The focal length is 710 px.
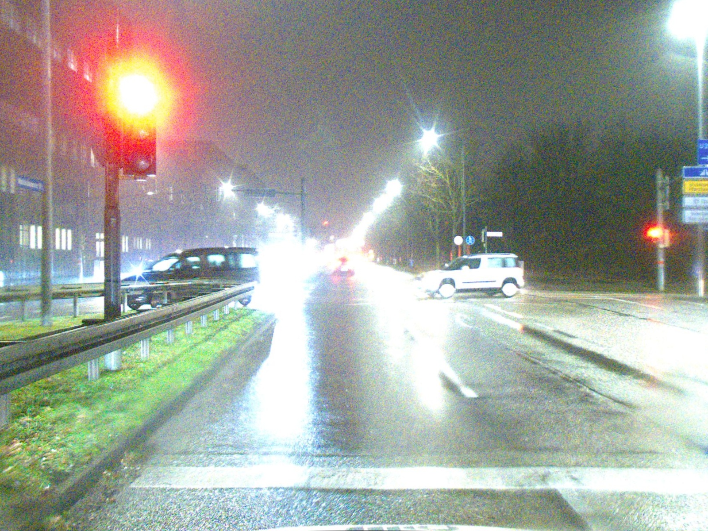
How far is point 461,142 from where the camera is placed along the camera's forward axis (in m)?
56.1

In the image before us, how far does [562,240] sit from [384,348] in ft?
173

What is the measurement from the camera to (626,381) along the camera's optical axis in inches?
364

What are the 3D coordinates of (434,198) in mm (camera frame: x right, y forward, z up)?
(6441, 57029, 5106)

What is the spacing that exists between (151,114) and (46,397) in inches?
139

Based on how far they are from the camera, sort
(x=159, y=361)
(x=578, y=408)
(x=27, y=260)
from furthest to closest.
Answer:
(x=27, y=260) → (x=159, y=361) → (x=578, y=408)

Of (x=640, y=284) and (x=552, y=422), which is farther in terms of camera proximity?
(x=640, y=284)

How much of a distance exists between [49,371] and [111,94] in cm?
429

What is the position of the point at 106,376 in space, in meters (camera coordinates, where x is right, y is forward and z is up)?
(-2.80, 8.17, -1.20)

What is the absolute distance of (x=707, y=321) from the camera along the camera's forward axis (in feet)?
56.8

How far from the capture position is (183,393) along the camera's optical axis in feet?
24.8

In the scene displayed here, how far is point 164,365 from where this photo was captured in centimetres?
902

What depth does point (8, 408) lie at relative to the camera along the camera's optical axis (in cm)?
543

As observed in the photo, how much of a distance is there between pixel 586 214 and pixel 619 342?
5131 centimetres

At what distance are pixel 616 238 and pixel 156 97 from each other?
51.2 meters

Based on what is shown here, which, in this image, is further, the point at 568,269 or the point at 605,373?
the point at 568,269

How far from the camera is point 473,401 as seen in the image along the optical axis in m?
7.97

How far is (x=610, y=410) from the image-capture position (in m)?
7.57

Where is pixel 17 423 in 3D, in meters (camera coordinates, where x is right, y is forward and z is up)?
(-2.61, 5.58, -1.16)

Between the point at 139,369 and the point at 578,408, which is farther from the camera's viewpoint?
the point at 139,369

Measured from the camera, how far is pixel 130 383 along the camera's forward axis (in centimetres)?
757

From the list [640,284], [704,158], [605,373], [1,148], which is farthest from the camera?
[1,148]

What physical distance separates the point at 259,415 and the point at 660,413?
4.13 metres
